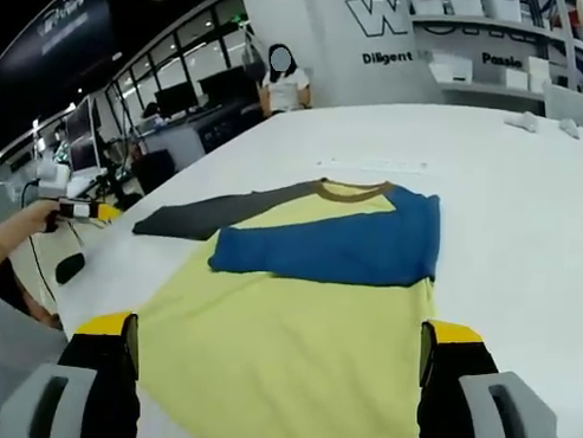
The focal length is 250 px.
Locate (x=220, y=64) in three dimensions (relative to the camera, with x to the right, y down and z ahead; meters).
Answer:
(-1.085, -2.422, 3.270)

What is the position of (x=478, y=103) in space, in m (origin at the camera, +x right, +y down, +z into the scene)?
(1.771, -1.034, 1.664)

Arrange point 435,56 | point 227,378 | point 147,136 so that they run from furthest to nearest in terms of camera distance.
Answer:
1. point 147,136
2. point 435,56
3. point 227,378

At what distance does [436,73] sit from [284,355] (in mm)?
2218

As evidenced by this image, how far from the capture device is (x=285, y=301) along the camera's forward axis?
264 millimetres

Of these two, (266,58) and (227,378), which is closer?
(227,378)

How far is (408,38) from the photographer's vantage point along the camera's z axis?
175.9 centimetres

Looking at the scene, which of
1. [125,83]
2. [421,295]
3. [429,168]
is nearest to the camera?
[421,295]

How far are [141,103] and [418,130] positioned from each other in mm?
5864

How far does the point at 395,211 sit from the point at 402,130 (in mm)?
392

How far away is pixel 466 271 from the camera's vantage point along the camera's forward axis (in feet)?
0.75

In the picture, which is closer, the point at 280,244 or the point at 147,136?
the point at 280,244

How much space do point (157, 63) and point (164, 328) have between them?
5277 mm

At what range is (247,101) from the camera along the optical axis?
7.755 ft

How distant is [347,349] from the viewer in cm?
20.1

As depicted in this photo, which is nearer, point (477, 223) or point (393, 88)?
point (477, 223)

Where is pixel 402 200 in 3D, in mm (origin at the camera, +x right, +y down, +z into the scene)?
(169, -26, 354)

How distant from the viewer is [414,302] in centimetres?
21.8

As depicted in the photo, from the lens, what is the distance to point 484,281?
20.8 centimetres

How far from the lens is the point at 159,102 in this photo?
2295mm

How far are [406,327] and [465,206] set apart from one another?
0.733ft

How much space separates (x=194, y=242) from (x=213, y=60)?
3988mm

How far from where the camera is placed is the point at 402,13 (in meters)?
1.62
